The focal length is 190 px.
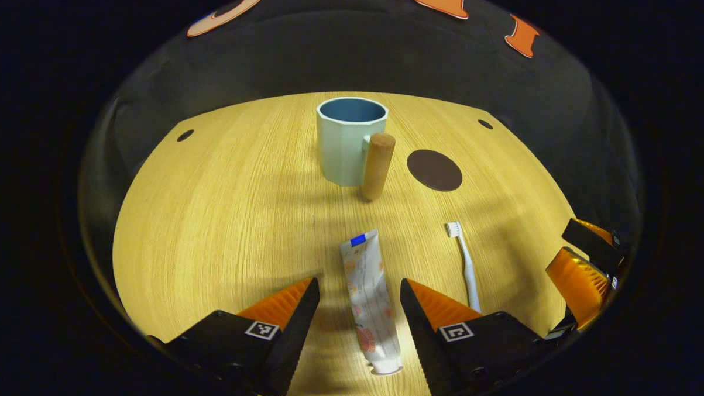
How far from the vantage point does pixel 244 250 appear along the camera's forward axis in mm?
182

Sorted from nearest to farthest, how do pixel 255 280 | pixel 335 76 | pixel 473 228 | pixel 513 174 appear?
pixel 255 280 < pixel 473 228 < pixel 513 174 < pixel 335 76

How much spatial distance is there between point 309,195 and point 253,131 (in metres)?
0.233

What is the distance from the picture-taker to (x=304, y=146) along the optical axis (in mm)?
289

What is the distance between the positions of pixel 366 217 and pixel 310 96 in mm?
427

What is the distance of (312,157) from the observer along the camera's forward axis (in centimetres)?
27.3

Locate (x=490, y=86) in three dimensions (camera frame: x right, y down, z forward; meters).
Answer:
(0.458, -0.430, 0.375)

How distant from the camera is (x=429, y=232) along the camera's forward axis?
0.205 meters

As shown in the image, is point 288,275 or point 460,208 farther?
point 460,208

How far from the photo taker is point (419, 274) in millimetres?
174

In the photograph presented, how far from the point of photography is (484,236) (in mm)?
201

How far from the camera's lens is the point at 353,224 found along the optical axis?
20.8cm

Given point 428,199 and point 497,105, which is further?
point 497,105

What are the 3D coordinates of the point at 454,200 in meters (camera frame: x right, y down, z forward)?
(0.145, 0.004, 0.234)

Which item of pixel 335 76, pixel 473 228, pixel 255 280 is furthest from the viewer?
pixel 335 76

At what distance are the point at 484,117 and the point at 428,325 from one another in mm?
671

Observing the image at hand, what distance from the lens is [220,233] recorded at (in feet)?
0.623

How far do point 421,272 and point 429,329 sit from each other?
111mm

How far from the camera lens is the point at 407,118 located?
1.186 feet

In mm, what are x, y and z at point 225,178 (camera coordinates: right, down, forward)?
(-201, -37, 244)

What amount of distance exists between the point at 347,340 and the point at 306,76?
2.006 feet

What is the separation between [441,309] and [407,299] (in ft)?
0.117
